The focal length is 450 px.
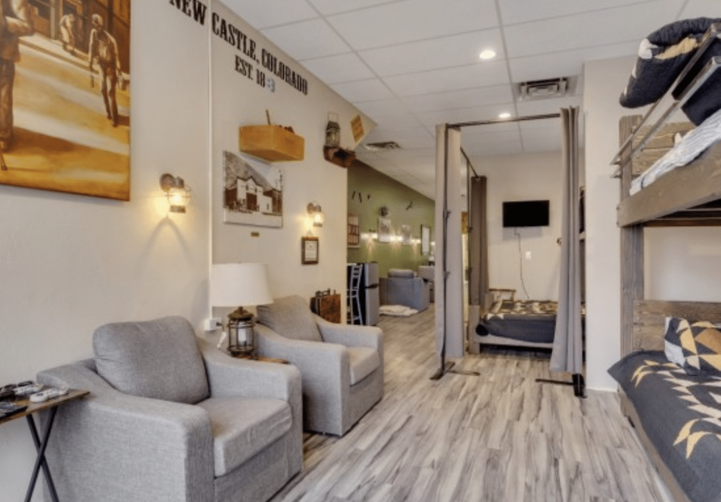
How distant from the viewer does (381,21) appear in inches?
131

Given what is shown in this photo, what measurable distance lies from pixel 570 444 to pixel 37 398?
9.73ft

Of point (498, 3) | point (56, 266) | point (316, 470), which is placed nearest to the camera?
point (56, 266)

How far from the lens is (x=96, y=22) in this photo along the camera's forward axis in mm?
2276

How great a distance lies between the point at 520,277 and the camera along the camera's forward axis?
287 inches

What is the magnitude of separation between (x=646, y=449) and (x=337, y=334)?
228 cm

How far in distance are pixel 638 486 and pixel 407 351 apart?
136 inches

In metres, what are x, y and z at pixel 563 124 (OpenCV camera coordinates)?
(1.87, -1.17, 4.11)

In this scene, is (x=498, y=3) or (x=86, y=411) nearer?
(x=86, y=411)

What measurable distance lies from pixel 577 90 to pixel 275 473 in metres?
4.52

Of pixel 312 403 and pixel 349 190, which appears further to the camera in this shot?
pixel 349 190

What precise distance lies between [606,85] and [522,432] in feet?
9.98

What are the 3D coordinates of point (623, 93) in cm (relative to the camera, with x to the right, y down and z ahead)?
(127, -76, 215)

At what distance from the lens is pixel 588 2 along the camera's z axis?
121 inches

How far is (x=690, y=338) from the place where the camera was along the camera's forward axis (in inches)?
112

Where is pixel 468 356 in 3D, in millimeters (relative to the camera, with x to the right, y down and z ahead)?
(1302, 1281, 5378)

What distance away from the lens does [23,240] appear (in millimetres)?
1974

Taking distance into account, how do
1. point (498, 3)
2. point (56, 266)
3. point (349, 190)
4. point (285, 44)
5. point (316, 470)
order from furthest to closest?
1. point (349, 190)
2. point (285, 44)
3. point (498, 3)
4. point (316, 470)
5. point (56, 266)

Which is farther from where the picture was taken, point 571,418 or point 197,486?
point 571,418

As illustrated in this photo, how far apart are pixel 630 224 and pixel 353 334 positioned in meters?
2.27

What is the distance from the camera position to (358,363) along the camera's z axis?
10.8 feet

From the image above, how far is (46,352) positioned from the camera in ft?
6.78

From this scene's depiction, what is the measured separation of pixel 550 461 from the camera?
8.73 feet
